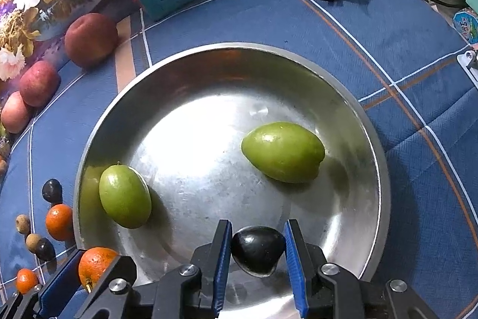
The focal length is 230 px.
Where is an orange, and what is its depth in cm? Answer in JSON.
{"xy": [94, 263], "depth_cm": 10.6}
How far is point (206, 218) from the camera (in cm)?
16.5
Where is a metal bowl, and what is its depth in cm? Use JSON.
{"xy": [180, 121], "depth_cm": 19.0}
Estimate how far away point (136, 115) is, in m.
0.183
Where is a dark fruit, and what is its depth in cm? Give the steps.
Position in the image: (257, 247)
Edges: (233, 236), (278, 260)
Size in pixels = sqrt((278 - 233)**2 + (260 - 236)**2) = 51 px
Real size ~ 2.6 cm
Depth = focal length * real size / size in pixels = 230 * 2.6 / 51 = 11.7 cm
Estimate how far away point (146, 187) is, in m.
0.161
